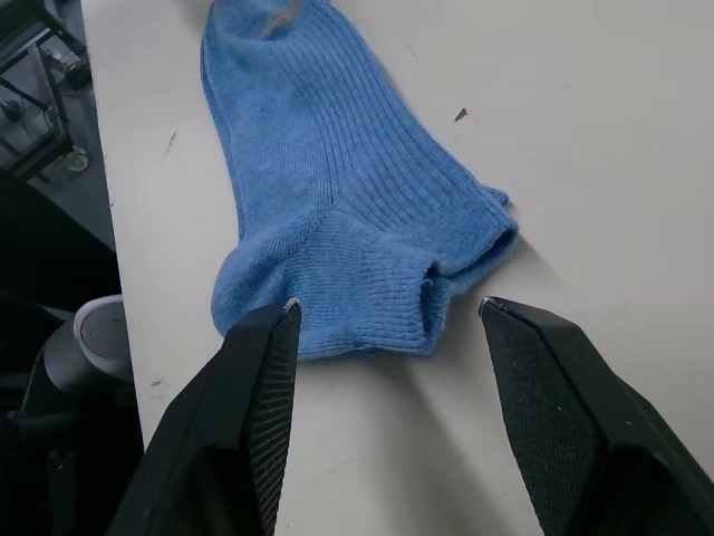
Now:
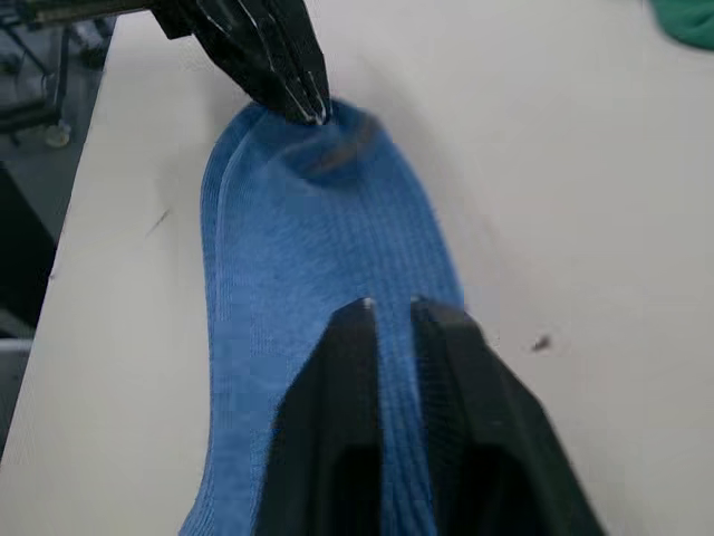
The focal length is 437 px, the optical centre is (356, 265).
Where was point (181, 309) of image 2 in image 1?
[205, 190]
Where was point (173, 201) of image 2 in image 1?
[176, 125]
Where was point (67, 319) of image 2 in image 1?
[132, 227]
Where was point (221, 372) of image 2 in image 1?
[242, 211]
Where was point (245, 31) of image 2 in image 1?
out of view
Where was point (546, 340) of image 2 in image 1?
[463, 112]
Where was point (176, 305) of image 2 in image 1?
[201, 188]
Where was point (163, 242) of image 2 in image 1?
[178, 155]
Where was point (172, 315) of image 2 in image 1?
[200, 195]
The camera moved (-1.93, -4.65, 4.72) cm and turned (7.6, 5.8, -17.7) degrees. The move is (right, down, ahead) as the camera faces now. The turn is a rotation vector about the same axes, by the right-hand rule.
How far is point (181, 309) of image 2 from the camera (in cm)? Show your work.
In image 1: (205, 190)
Lens distortion: small
Corrected for the turn = (205, 190) rotated by (-7.6, -5.8, 17.7) degrees = (180, 196)
Disparity in y = 196 - 309 = -113 px
Pixels from centre = 196 - 265 = -69 px
Depth = (focal length * move down - pixels from centre * move ahead) / disparity = (437 * (-4.65) - (-69) * 4.72) / (-113) = (-2032.05 - (-325.68)) / (-113) = -1706.37 / (-113) = 15.1 cm
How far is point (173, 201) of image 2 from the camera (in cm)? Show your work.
In image 1: (176, 125)
Lens distortion: small
Corrected for the turn = (176, 125) rotated by (-7.6, -5.8, 17.7) degrees = (175, 127)
Disparity in y = 127 - 201 = -74 px
Pixels from centre = 127 - 265 = -138 px
Depth = (focal length * move down - pixels from centre * move ahead) / disparity = (437 * (-4.65) - (-138) * 4.72) / (-74) = (-2032.05 - (-651.36)) / (-74) = -1380.69 / (-74) = 18.7 cm
